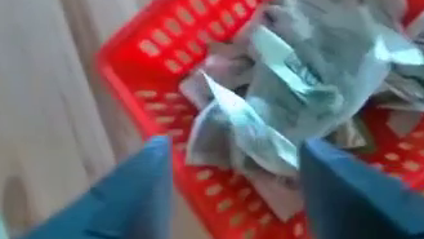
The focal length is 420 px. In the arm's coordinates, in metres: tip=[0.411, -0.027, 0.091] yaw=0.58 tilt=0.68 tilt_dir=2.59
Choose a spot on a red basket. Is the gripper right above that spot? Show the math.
Red basket: pixel (226, 21)
Going straight down, the gripper lands at: (268, 161)
Error right in the image ≈ -0.022 m
Error up in the image ≈ 0.066 m
Image right, in the arm's axes = (cos(yaw), sin(yaw)) = (cos(0.58), sin(0.58)) = (0.836, 0.548)
Image up, in the arm's axes = (-sin(yaw), cos(yaw)) = (-0.548, 0.836)
Move = error right × image right + error up × image up = -0.022 × (0.836, 0.548) + 0.066 × (-0.548, 0.836) = (-0.055, 0.043) m
Target = tip + move = (0.411, -0.027) + (-0.055, 0.043) = (0.356, 0.016) m
Length of the move = √((-0.055)² + 0.043²) = 0.070 m
Lined up (within 0.02 m)? 0.070 ≥ 0.02, so no
